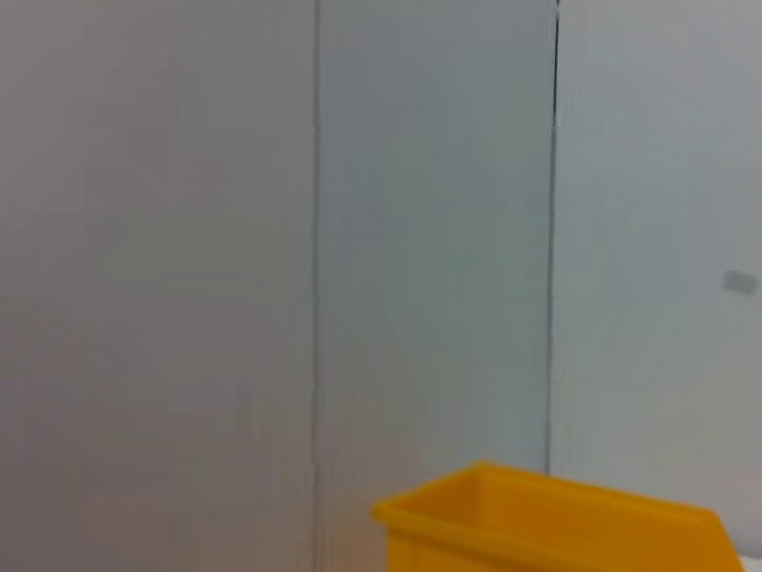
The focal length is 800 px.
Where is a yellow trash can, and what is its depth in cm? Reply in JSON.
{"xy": [589, 531], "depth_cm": 58.8}
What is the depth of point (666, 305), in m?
0.85
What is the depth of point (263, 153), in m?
0.52
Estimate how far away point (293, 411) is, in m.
0.55
